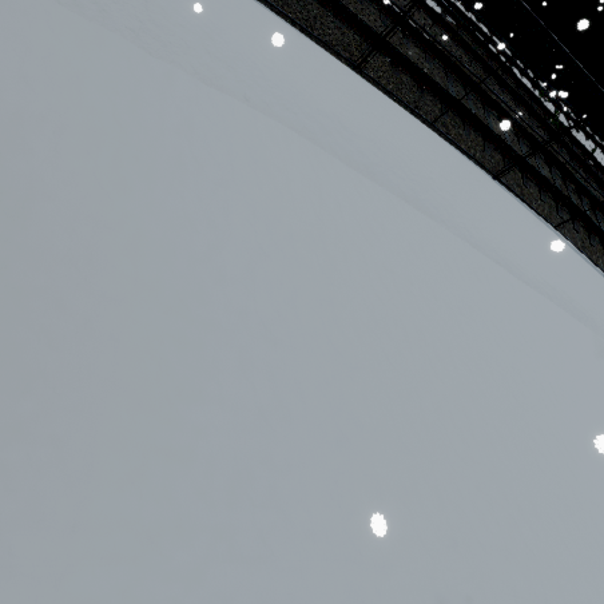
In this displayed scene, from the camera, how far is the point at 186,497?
88.0 inches

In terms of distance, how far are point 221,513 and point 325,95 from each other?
5.19 metres

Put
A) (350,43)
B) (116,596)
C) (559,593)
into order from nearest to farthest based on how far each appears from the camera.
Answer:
(116,596), (559,593), (350,43)

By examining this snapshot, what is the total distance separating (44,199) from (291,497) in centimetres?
228

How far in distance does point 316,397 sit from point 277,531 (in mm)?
863

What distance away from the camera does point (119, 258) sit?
252 cm

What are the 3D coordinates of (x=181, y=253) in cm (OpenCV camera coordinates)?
(-83, -34, 282)

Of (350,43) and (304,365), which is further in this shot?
(350,43)

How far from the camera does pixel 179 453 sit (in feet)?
7.57

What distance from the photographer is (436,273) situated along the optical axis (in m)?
5.01

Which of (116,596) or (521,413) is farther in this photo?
(521,413)

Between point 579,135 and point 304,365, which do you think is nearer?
point 304,365

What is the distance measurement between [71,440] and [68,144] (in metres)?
1.84

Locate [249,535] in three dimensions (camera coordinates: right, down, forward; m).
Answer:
(-0.29, 1.22, 2.38)

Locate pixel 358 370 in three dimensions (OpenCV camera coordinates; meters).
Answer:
(0.42, 0.51, 3.46)

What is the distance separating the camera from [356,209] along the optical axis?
14.8 ft

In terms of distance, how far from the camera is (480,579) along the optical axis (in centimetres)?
338

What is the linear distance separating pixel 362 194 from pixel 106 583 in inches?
158

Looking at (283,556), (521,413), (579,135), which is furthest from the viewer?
(579,135)

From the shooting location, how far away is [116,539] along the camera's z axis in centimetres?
197

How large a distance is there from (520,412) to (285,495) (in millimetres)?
3177

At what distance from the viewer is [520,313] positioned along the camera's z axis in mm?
5966

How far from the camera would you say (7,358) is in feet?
6.35
